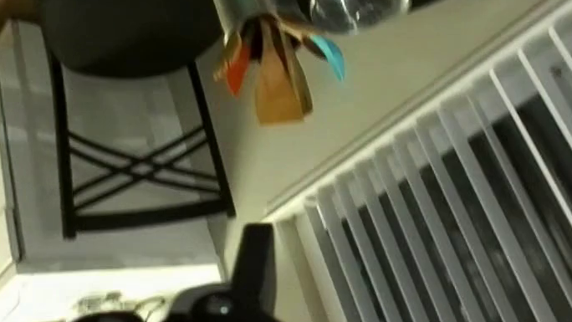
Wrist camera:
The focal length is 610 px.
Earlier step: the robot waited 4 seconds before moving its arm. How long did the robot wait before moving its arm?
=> 4 seconds
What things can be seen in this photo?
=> A chair, several utensils in a holder, a clear rounded object, slatted blinds and part of a dark gripper are in view.
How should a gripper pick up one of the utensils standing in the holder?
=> Grip one firmly and lift straight out
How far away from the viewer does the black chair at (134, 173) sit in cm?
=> 173 centimetres
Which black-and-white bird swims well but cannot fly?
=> A penguin
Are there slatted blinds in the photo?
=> Yes, there are slatted blinds on the right side.
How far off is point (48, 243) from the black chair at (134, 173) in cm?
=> 28 centimetres
